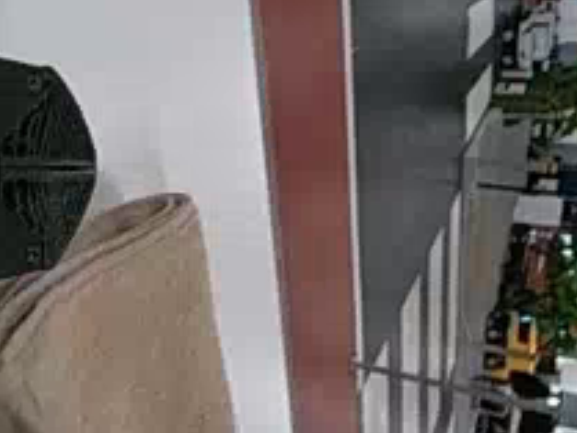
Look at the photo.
* **depth order the spot at (351, 246) vs the spot at (285, 188) - farther:** spot at (351, 246)
* **the spot at (409, 401) camera depth (m):** 5.4
* **more remote of the spot at (421, 222) and the spot at (506, 365):** spot at (506, 365)
* **the spot at (385, 285) depth value (m):** 4.2
* **measured depth of the spot at (398, 84) (m):** 4.0
